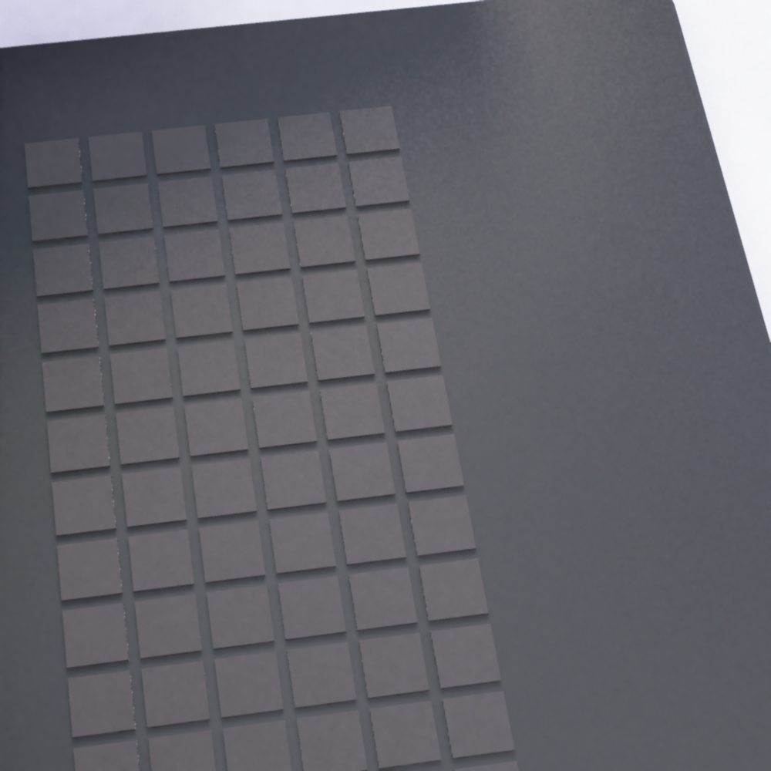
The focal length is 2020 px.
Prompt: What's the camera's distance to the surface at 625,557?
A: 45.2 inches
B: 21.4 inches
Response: B

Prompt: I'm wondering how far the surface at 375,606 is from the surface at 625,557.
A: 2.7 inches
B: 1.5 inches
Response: A

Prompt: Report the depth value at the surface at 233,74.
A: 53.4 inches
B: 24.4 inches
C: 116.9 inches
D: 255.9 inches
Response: B

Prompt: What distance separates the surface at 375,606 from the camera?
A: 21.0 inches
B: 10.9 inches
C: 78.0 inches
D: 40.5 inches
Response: A

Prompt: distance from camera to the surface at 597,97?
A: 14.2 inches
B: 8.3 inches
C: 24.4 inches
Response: C

